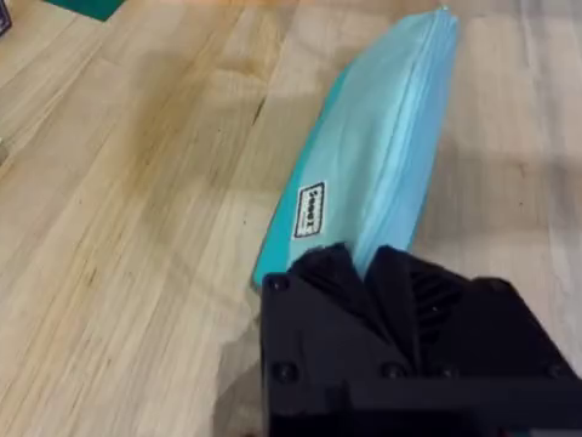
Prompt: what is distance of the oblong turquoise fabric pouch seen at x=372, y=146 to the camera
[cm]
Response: 22.0 centimeters

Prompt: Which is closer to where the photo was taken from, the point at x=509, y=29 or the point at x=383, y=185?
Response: The point at x=383, y=185

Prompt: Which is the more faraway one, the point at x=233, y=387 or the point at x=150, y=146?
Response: The point at x=150, y=146

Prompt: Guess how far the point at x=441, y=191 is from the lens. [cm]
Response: 33.3 centimeters

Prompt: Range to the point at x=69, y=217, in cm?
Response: 26.0 centimeters

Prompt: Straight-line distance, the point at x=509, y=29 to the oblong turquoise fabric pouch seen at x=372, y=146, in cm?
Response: 34.6 centimeters

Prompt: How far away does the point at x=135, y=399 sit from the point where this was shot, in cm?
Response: 21.6 centimeters

